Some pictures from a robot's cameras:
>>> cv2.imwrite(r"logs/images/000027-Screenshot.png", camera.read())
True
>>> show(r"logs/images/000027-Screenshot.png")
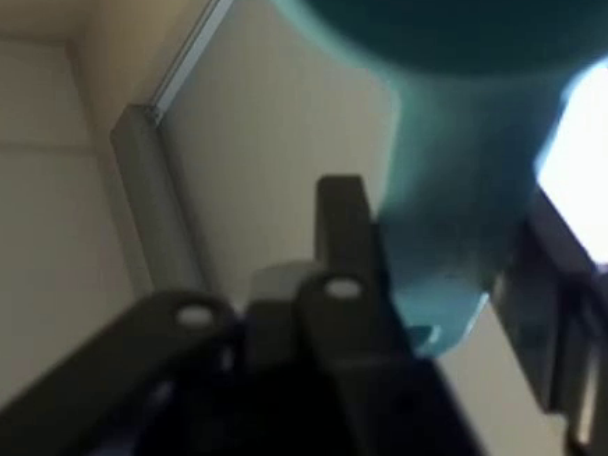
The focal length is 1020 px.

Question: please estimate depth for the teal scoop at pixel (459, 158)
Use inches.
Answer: The depth is 5.6 inches.

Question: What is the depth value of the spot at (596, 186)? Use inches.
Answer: Maybe 49.0 inches.

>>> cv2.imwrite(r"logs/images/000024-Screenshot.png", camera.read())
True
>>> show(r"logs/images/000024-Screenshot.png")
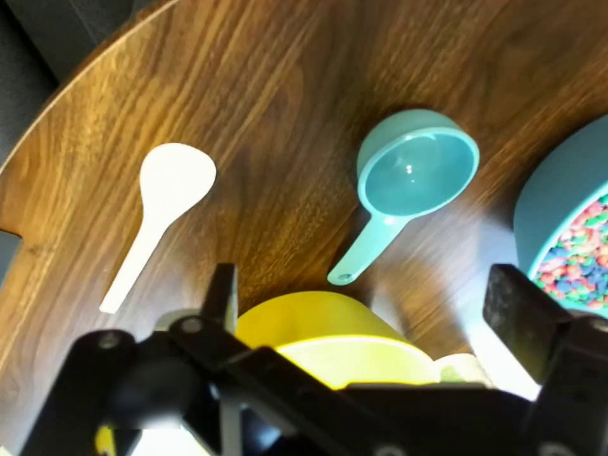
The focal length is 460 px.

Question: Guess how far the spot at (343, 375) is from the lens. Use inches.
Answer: The camera is 15.8 inches from the spot at (343, 375).

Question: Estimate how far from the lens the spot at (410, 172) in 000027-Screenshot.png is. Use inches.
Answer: 5.7 inches or so.

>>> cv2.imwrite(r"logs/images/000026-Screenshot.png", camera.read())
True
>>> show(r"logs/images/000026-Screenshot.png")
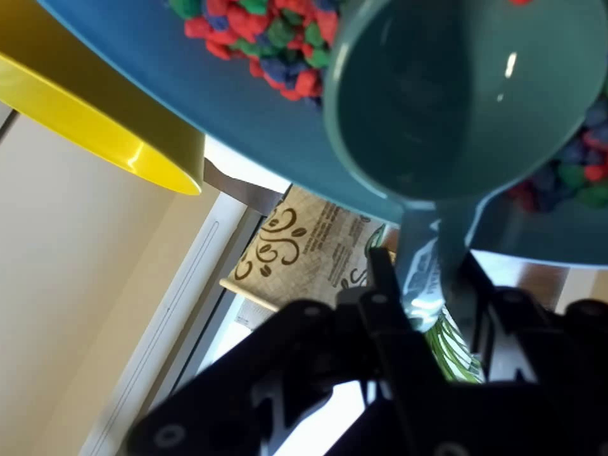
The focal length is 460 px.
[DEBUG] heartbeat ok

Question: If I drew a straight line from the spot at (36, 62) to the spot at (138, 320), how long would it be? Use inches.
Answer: I'd say 58.6 inches.

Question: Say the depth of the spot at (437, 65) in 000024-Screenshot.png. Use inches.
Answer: Depth: 9.6 inches.

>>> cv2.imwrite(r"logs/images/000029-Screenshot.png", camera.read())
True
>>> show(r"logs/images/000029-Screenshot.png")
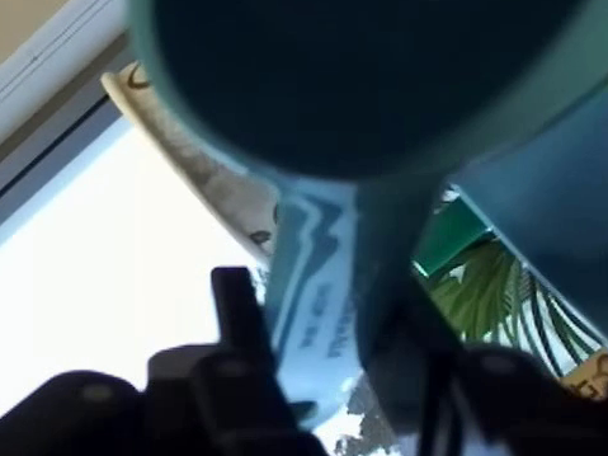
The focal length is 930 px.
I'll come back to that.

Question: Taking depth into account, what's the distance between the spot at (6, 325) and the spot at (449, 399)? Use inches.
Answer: About 69.4 inches apart.

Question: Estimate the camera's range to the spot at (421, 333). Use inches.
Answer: Its depth is about 5.8 inches.

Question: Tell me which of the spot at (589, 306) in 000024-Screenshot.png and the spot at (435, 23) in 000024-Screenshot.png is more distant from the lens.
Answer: It's the spot at (589, 306) in 000024-Screenshot.png.

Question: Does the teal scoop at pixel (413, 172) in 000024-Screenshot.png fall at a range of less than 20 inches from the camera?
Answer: Yes.

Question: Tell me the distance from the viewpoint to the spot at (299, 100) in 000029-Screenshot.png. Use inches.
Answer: Around 5.1 inches.

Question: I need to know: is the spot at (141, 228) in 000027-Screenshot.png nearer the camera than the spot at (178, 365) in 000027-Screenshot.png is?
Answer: No.

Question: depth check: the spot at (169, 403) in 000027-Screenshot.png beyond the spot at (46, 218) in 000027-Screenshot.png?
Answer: No.

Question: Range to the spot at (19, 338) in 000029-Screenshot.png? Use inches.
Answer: Estimated at 69.6 inches.

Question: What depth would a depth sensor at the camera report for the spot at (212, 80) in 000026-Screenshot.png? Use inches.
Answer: It's 6.5 inches away.

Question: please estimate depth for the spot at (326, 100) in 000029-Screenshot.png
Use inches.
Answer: I'd say 5.1 inches.

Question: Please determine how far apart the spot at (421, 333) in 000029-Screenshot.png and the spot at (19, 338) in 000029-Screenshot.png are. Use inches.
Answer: The distance is about 68.2 inches.

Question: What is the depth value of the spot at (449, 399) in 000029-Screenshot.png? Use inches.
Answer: 5.2 inches.

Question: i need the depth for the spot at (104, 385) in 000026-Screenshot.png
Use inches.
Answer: It's about 59.9 inches away.

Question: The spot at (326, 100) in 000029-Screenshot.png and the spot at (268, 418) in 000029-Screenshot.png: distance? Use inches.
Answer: Roughly 1.7 inches.

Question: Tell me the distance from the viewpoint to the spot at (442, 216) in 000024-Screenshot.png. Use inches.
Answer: Roughly 12.5 inches from the viewpoint.

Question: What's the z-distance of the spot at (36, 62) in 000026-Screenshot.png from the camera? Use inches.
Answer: The spot at (36, 62) in 000026-Screenshot.png sits about 8.6 inches away.

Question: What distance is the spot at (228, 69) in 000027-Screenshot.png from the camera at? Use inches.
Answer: Approximately 61.2 inches.

